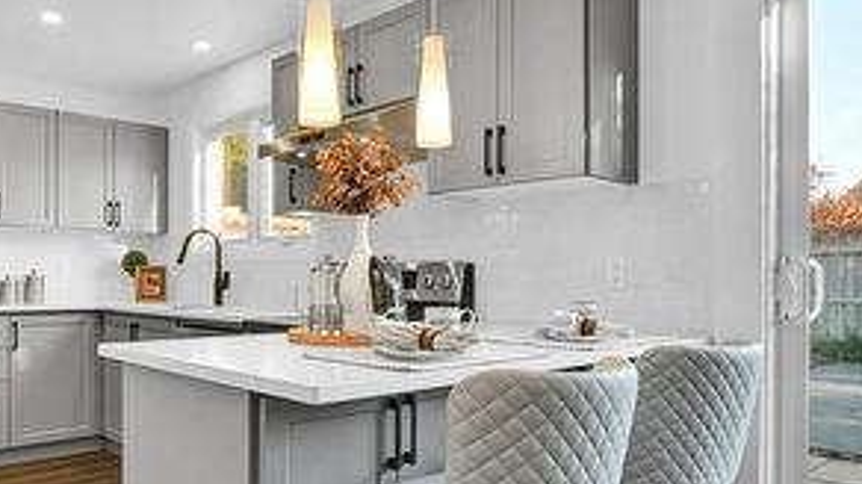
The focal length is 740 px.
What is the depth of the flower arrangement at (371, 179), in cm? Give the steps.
Opposite edges: (313, 177), (415, 177)
Actual size ≈ 28.0 cm
Apparent size = 415 - 313 = 102 px
Depth = focal length * actual size / apparent size = 740 * 28.0 / 102 = 203.1 cm
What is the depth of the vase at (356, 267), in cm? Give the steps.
Opposite edges: (355, 216), (358, 335)
Actual size ≈ 34.2 cm
Apparent size = sqrt((358 - 355)^2 + (335 - 216)^2) = 119 px
Depth = focal length * actual size / apparent size = 740 * 34.2 / 119 = 212.7 cm
